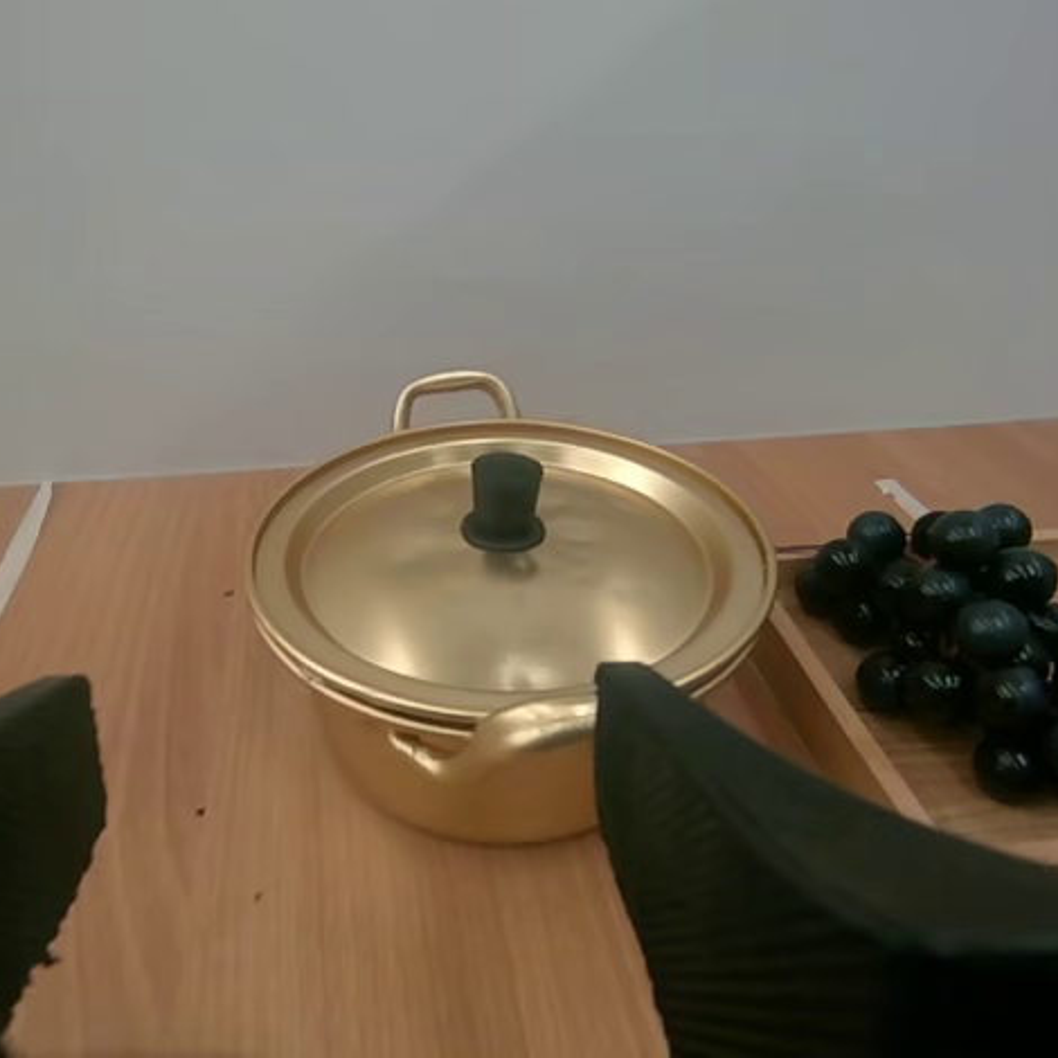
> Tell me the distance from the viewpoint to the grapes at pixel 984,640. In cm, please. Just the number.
27.7
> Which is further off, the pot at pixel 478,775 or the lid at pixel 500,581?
lid
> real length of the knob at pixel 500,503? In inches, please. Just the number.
1.3
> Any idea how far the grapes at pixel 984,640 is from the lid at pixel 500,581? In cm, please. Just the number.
15.6
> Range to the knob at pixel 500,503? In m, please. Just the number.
0.275
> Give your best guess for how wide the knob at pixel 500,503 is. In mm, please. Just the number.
21
